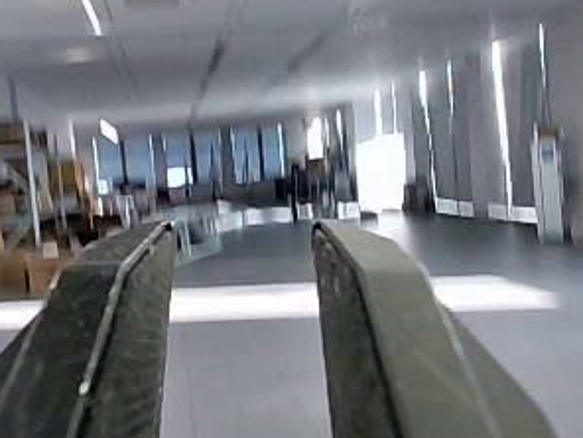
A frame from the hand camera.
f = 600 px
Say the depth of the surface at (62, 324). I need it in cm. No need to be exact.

7 centimeters

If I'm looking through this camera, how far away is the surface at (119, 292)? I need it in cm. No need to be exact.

7 centimeters

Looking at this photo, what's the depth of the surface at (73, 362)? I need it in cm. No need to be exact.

6 centimeters

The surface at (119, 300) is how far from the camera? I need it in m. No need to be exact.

0.07 meters

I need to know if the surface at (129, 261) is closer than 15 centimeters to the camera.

yes

